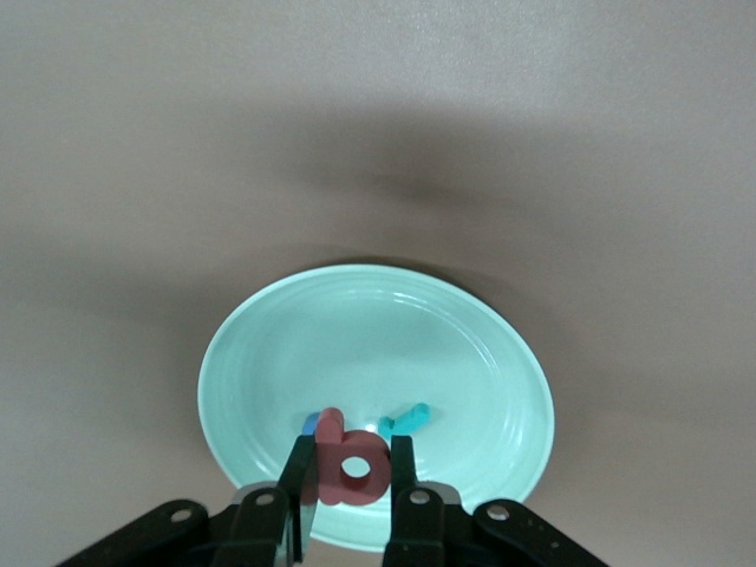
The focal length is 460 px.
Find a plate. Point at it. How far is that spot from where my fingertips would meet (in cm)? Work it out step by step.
Where the fingertips would meet: at (353, 461), depth ≈ 16.4 cm
Plate: at (369, 341), depth ≈ 25.4 cm
Forward = object depth - fingertip depth = 25.4 - 16.4 = 9.0 cm
Right of the fingertips ≈ 0.3 cm
Down from the fingertips ≈ -3.3 cm
Straight-line distance = sqrt(forward^2 + right^2 + down^2) = sqrt(9.0^2 + 0.3^2 + (-3.3)^2) = 9.6 cm
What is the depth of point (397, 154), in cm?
21.7
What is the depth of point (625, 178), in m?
0.212
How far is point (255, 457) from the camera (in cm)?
28.2
